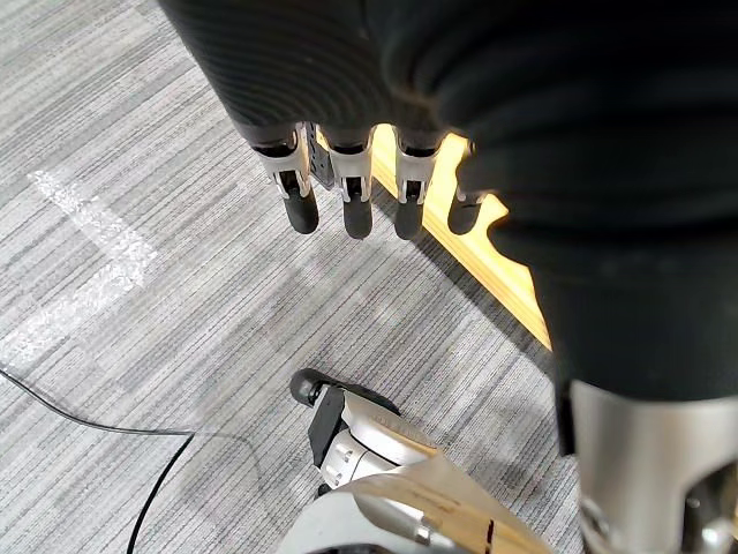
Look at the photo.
- Tell me how far into the scene the spot at pixel (406, 28) sits, measured from the camera.
(A) 0.032 m (B) 0.020 m (C) 0.051 m (D) 0.082 m
- C
- Quick one: depth of the spot at pixel (632, 262)?
(A) 0.025 m (B) 0.045 m
- B
- depth of the spot at pixel (497, 414) relative to the spot at pixel (322, 531), how much more
(A) 1.967 m (B) 0.908 m (C) 0.420 m (D) 0.194 m
- C
- Please report the distance between the lens and the spot at pixel (351, 182).
(A) 0.335 m (B) 0.155 m (C) 0.228 m (D) 0.492 m
- B
